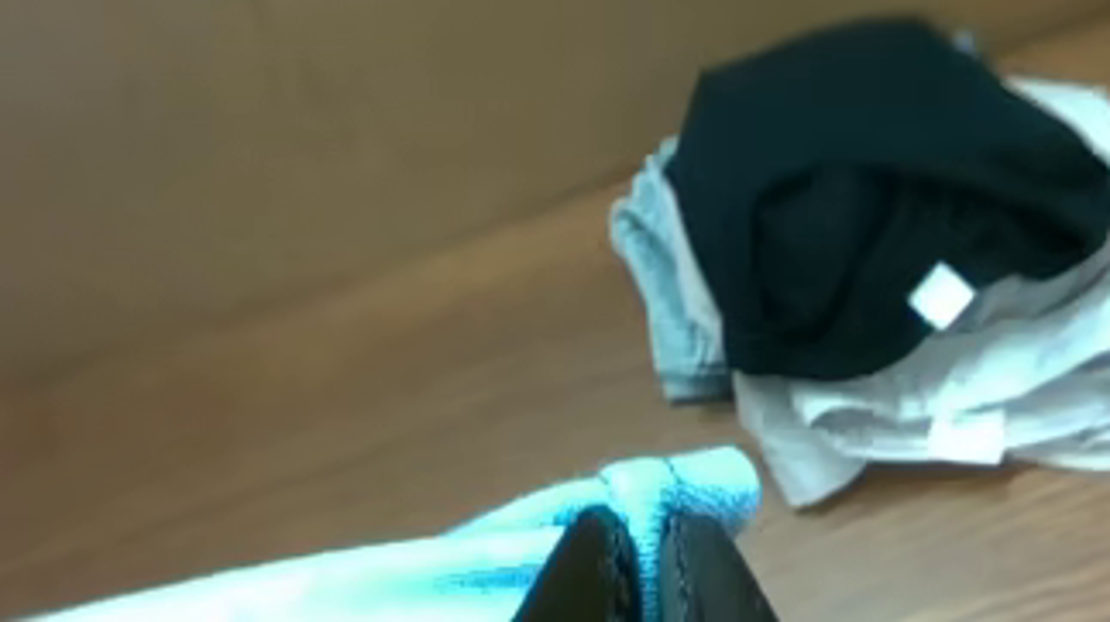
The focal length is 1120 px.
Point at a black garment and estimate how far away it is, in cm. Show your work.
Location: (864, 170)
Opposite edges: (697, 257), (1060, 120)
Size in the image = √((1060 − 697)² + (257 − 120)²) = 388 px
True size ≈ 21.4 cm
Depth = focal length × true size / size in the image = 1120 × 21.4 / 388 = 61.8 cm
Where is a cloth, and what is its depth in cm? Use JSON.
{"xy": [1046, 379], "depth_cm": 59.4}
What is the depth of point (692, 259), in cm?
66.8
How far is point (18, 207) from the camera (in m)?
0.725
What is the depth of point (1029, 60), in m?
0.840
